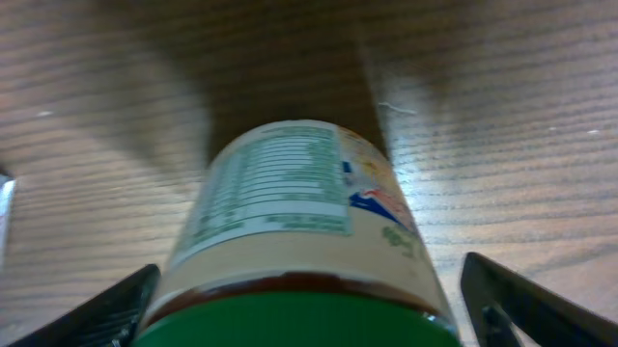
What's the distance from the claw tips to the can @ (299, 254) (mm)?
about 49 millimetres
